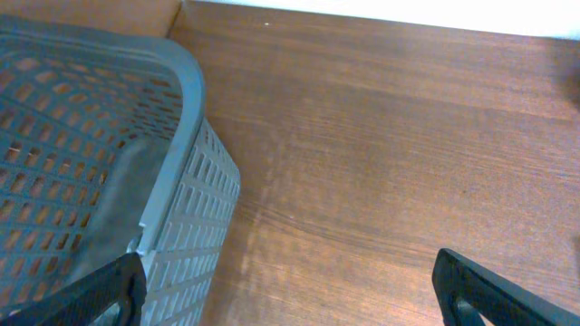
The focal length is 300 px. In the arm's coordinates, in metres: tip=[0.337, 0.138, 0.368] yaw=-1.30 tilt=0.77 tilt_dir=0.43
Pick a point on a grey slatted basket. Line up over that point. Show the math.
Grey slatted basket: pixel (103, 91)
Where the gripper would land: (327, 257)
Offset right in the picture ~ -0.272 m
Offset up in the picture ~ 0.203 m
Picture right, in the arm's axes = (cos(yaw), sin(yaw)) = (cos(-1.30), sin(-1.30)) = (0.267, -0.964)
Picture up, in the arm's axes = (-sin(yaw), cos(yaw)) = (0.964, 0.267)
Move = offset right * picture right + offset up * picture up = -0.272 * (0.267, -0.964) + 0.203 * (0.964, 0.267) = (0.123, 0.316) m
Goal = tip + move = (0.337, 0.138) + (0.123, 0.316) = (0.460, 0.454) m
Distance to move = sqrt(0.123**2 + 0.316**2) = 0.339 m
Lined up before the move (within 0.02 m)? 0.339 >= 0.02, so no
